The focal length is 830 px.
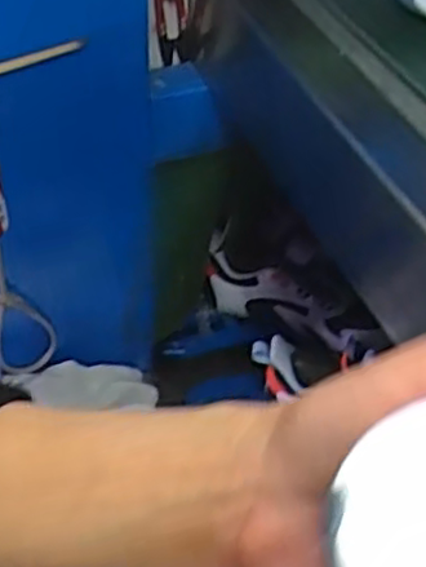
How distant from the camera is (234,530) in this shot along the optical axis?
0.24 meters

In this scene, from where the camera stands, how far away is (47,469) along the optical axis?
27.6 centimetres

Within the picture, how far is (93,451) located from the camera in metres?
0.28

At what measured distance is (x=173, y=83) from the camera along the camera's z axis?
0.60m

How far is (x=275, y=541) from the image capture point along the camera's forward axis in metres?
0.23

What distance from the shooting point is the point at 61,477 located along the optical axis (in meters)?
0.27

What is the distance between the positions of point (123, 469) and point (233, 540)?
0.158 feet

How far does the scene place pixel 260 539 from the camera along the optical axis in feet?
0.78

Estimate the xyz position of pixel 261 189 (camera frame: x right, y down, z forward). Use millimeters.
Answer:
(43, -85, 761)

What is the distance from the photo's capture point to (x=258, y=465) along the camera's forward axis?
0.805ft

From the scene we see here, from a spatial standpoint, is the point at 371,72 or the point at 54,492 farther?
the point at 371,72

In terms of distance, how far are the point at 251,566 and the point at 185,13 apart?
460mm

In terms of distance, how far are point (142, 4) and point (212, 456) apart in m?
0.41

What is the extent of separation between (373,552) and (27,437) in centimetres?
14.3

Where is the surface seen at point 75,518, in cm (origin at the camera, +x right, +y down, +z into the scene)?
(-4.6, 7.8, 26.9)

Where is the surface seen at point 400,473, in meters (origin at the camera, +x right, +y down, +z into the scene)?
(0.044, 0.044, 0.193)

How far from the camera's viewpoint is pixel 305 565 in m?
0.23

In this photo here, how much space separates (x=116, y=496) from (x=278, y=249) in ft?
1.95

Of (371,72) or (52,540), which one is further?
(371,72)
